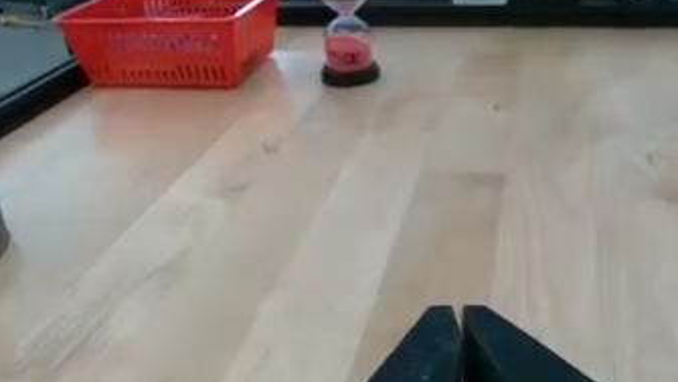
**Who's closer to the camera, pixel (452, 27) or pixel (490, 91)?**
Pixel (490, 91) is in front.

**What's the depth to pixel (674, 294)? Measure in cm.**
25.8 cm.

**What is the distance between the camera and pixel (270, 112)? Measure in cm.**
47.1 cm, roughly.

**Find how much deeper pixel (237, 49) is than pixel (164, 298) in this image. Measure in cm.**
Roughly 21.1 cm.

